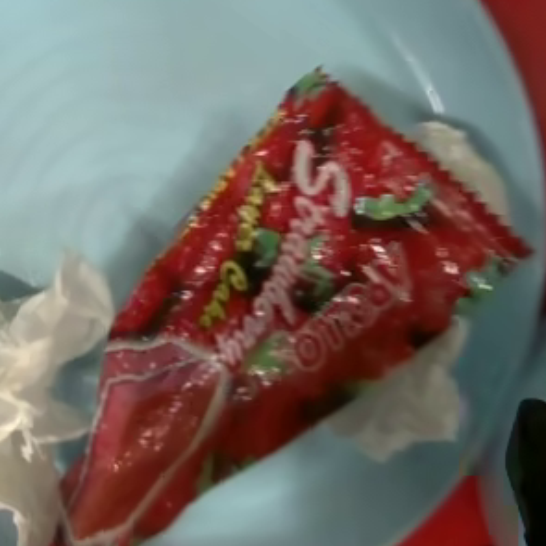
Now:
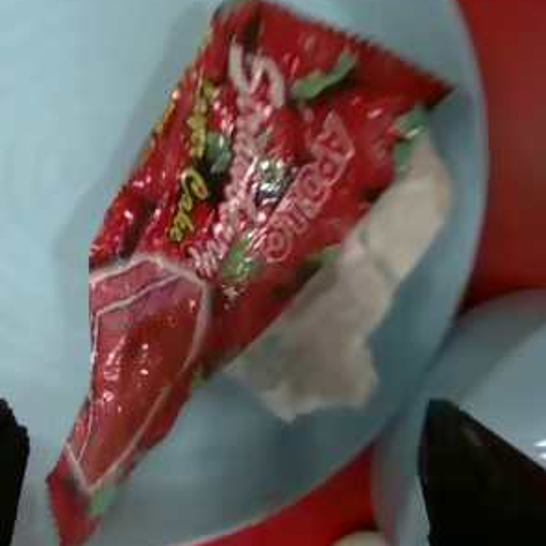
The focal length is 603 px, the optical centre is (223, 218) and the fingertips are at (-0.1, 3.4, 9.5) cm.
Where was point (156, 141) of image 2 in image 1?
[200, 219]
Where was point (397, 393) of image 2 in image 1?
[491, 411]
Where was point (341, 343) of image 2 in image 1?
[422, 379]
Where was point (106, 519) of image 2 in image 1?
out of view
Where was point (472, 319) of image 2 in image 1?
out of view
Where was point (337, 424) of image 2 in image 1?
[429, 460]
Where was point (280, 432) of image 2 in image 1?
[372, 474]
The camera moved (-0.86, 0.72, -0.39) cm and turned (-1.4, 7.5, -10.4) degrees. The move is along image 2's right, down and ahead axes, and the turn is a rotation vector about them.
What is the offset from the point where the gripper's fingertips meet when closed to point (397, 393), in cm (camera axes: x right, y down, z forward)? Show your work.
Match in image 1: (491, 411)
Lens distortion: small
With the camera's turn undone = (491, 411) rotated by (1.4, -7.5, 10.4) degrees = (365, 423)
Shift in x = 365 - 397 = -32 px
Pixels from centre = 365 - 223 = 142 px
Depth = (focal length · move right - pixels from centre · move ahead) / shift = (603 · (-0.86) - 142 · (-0.39)) / (-32) = (-518.58 - (-55.38)) / (-32) = -463.2 / (-32) = 14.5 cm
Right of the camera = (x - centre x) · depth / focal length = (397 - 223) · 14.5 / 603 = 4.2 cm
Down from the camera = (y - centre y) · depth / focal length = (393 - 218) · 14.5 / 603 = 4.2 cm
Offset = (right, down, depth) - fingertips = (4.2, 4.2, 14.5) - (-0.1, 3.4, 9.5) = (4.3, 0.8, 5.0) cm
Is that point where the fingertips would close? no
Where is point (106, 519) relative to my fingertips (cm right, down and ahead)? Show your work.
Match in image 1: out of view, so can't triangulate
Estimated depth ≈ 15.2 cm
Right of the camera = (x - centre x) · depth / focal length = (106 - 223) · 15.2 / 603 = -2.9 cm
Down from the camera = (y - centre y) · depth / focal length = (519 - 218) · 15.2 / 603 = 7.6 cm
Offset = (right, down, depth) - fingertips = (-2.9, 7.6, 15.2) - (-0.1, 3.4, 9.5) = (-2.8, 4.2, 5.7) cm
Is that point where the fingertips would close? no
